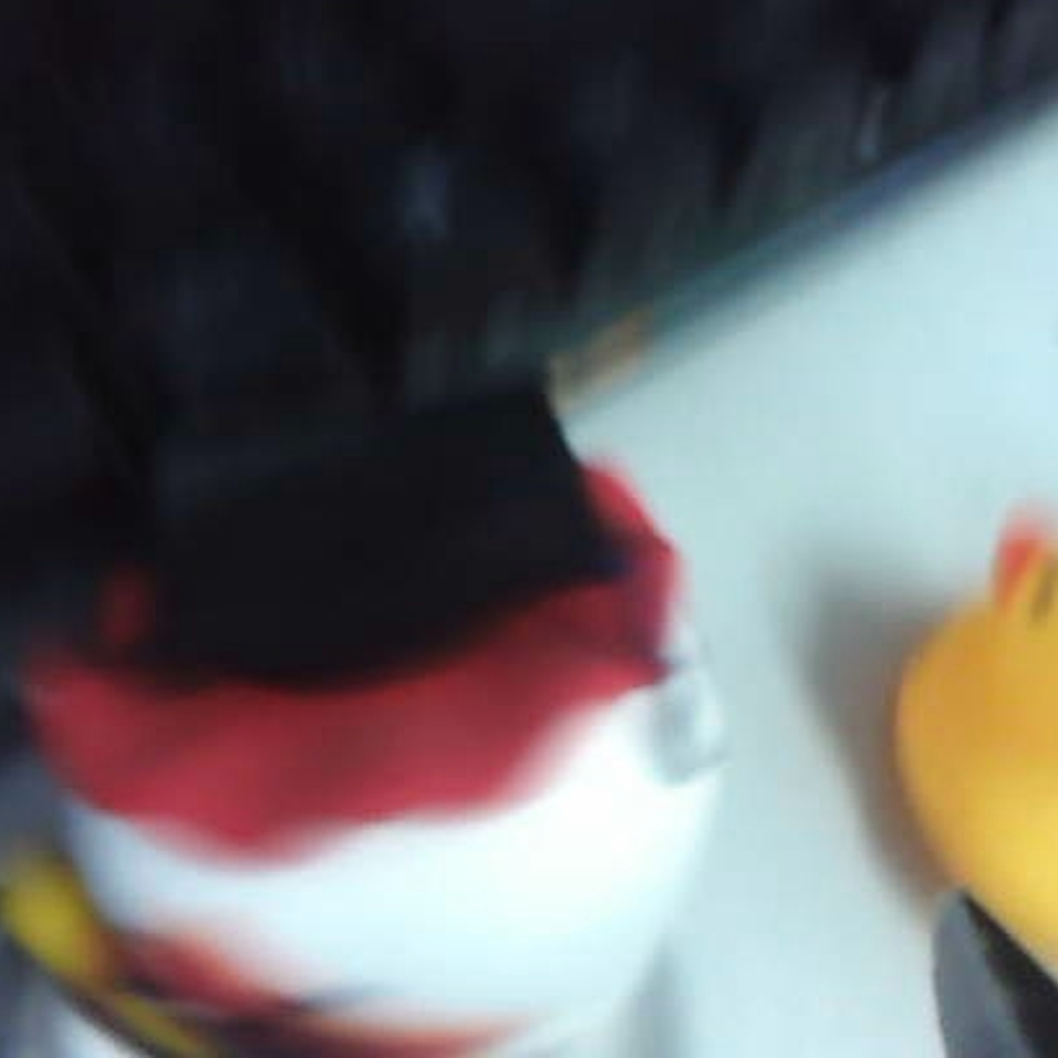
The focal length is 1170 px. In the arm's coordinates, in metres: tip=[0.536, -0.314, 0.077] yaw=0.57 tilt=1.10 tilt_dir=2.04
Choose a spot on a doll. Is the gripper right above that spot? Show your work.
Doll: pixel (392, 854)
Where the gripper would land: (477, 910)
Gap right in the image ≈ -0.008 m
Gap up in the image ≈ 0.001 m
Image right, in the arm's axes = (cos(yaw), sin(yaw)) = (cos(0.57), sin(0.57)) = (0.842, 0.540)
Image up, in the arm's axes = (-sin(yaw), cos(yaw)) = (-0.540, 0.842)
Move = gap right × image right + gap up × image up = -0.008 × (0.842, 0.540) + 0.001 × (-0.540, 0.842) = (-0.007, -0.003) m
New position = tip + move = (0.536, -0.314) + (-0.007, -0.003) = (0.529, -0.317) m
Length of the move = √((-0.007)² + (-0.003)²) = 0.008 m
Lined up (within 0.02 m)? 0.008 < 0.02, so yes
